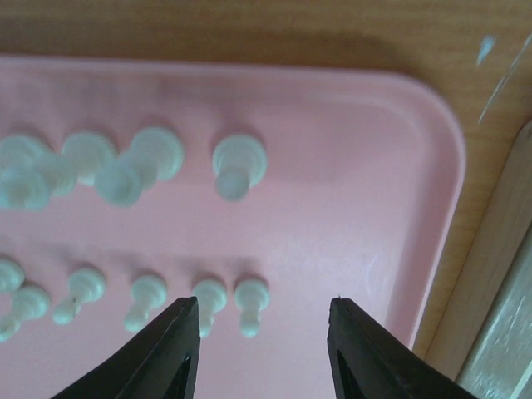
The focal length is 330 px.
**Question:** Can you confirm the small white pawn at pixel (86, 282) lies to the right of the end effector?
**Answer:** Nope

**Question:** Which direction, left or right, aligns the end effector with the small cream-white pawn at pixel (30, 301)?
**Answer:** Left

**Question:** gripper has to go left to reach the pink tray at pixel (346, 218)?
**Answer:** Nope

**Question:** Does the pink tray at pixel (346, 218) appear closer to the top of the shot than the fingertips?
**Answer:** Yep

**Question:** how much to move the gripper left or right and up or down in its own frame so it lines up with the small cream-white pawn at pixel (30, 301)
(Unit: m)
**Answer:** Left by 0.104 meters; down by 0.029 meters

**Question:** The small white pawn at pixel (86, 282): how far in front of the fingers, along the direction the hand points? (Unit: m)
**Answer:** 0.039 meters

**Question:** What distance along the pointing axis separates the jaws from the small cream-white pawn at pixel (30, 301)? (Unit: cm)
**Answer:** 3.8 centimeters

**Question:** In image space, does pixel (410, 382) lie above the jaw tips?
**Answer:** Nope

